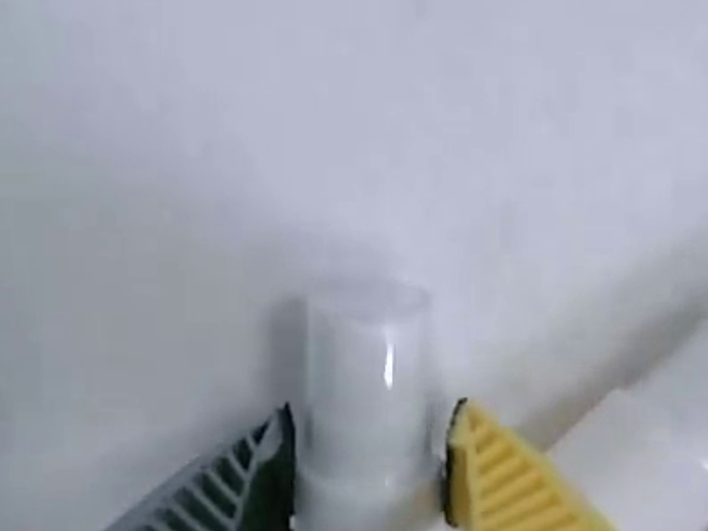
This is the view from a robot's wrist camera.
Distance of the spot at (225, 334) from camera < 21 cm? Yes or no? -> Yes
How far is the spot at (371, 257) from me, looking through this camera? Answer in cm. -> Approximately 13.5 cm
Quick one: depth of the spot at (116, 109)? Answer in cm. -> Approximately 13.0 cm
